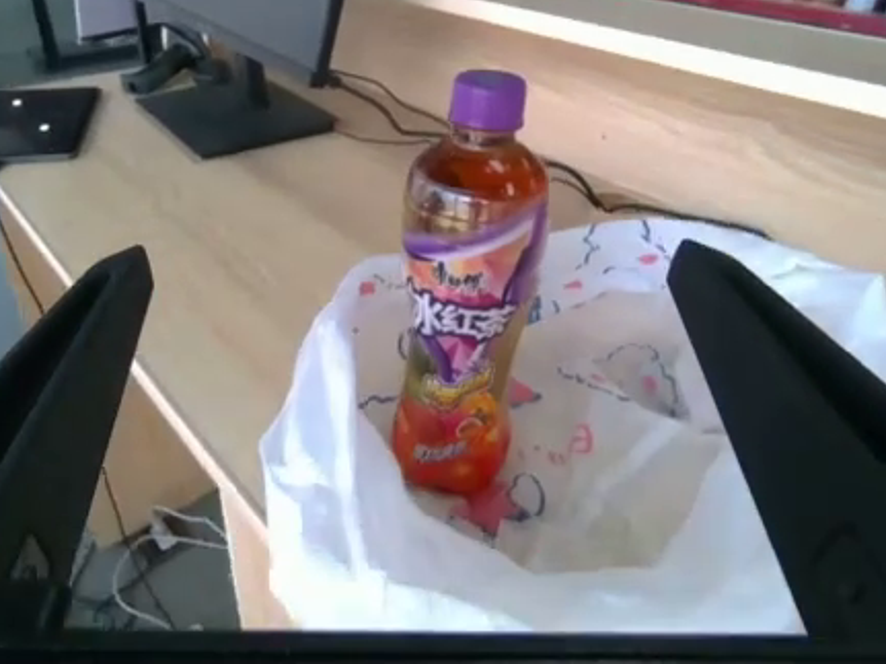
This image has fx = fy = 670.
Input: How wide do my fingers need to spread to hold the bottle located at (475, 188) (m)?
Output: 0.043 m
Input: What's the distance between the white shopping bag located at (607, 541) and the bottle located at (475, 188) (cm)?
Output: 17.8 cm
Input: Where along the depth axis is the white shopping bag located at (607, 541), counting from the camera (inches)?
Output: 11.5 in
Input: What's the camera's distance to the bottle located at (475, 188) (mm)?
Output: 206 mm
